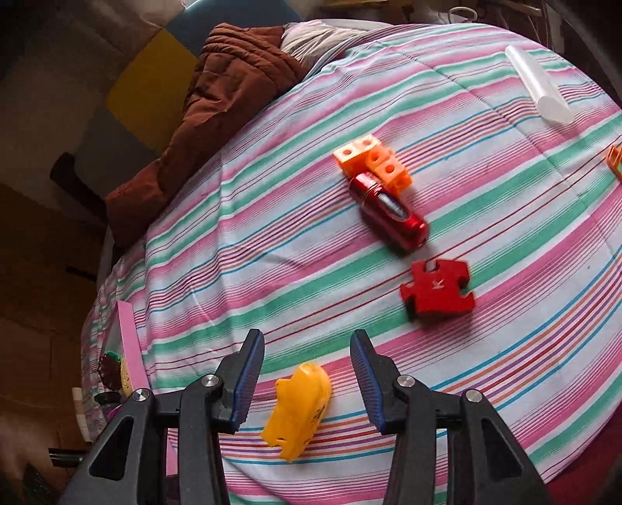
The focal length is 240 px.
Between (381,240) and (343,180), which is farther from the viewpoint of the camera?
(343,180)

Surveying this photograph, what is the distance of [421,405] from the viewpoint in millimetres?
61

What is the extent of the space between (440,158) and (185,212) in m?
0.334

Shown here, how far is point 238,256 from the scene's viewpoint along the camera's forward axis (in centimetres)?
23.1

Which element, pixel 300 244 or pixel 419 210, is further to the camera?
pixel 300 244

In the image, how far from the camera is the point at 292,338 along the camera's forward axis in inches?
6.81

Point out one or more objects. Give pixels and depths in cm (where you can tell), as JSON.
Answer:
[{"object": "shiny red cylinder", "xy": [388, 211], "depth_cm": 14.5}, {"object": "brown quilt", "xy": [233, 97], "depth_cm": 29.6}, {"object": "clear tube", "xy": [538, 89]}]

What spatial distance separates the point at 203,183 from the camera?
0.321m

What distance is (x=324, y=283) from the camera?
175 millimetres

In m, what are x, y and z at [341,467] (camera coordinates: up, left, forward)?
(-0.132, -0.024, 0.119)

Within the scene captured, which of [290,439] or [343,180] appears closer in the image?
[290,439]

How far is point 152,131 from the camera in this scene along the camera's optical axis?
25.18 inches

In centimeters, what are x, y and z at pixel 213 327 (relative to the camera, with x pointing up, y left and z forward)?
(-5.5, 9.1, 21.7)

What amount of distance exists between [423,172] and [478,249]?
76mm

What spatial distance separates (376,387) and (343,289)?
9.7cm

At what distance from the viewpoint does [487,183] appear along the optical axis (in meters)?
0.132

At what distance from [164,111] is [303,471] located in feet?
3.263

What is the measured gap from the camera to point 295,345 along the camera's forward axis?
17.0 cm
